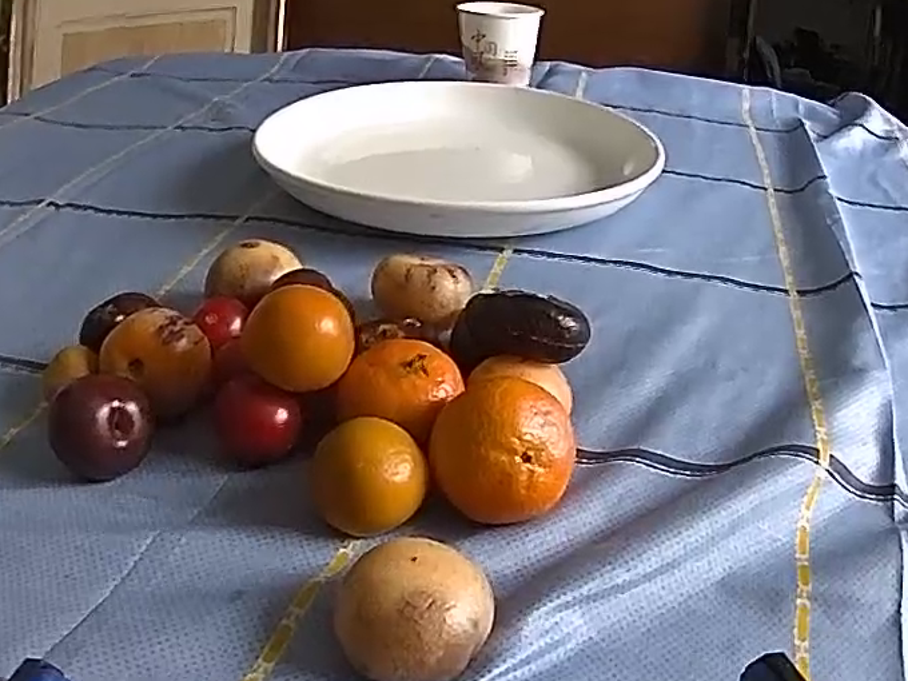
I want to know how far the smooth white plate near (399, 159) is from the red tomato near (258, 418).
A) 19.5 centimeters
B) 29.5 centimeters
B
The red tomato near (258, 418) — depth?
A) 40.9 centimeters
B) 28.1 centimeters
B
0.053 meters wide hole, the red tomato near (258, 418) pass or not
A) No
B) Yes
B
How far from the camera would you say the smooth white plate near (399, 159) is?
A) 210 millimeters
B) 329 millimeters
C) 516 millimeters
C
